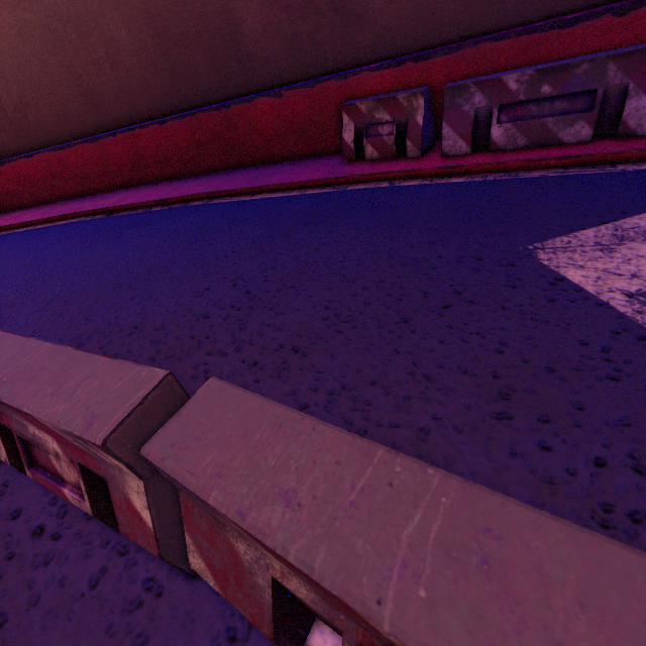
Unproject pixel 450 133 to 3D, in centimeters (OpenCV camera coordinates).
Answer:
(186, -275, 470)

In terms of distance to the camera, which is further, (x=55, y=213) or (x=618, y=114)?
(x=55, y=213)

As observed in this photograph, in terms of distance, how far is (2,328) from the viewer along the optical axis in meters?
3.87

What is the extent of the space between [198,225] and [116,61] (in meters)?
5.50

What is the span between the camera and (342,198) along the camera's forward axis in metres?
4.89

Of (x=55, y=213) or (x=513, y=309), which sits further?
(x=55, y=213)

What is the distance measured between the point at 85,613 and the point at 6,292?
5.31 metres

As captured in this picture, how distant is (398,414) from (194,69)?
28.4ft

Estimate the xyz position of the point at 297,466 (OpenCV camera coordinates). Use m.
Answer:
(-0.06, 0.36, 0.80)

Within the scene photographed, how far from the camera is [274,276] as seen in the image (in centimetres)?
345

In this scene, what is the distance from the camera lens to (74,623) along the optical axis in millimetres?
1400

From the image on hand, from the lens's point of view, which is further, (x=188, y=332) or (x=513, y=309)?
(x=188, y=332)

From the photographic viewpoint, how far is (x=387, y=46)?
18.9 feet

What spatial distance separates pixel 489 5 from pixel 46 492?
781 centimetres

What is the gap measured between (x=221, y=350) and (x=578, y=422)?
93.1 inches

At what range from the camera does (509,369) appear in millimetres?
1926

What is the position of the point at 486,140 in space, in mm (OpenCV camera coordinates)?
(2360, -2637, 4676)

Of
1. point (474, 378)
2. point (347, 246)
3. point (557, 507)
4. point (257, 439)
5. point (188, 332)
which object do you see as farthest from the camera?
point (347, 246)

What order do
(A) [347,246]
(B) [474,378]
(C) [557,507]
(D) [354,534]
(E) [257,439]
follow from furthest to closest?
1. (A) [347,246]
2. (B) [474,378]
3. (C) [557,507]
4. (E) [257,439]
5. (D) [354,534]

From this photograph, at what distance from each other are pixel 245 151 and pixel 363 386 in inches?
280

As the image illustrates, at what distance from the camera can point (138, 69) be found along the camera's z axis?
738 centimetres

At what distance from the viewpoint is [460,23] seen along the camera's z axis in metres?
5.19

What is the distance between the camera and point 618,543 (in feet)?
1.87
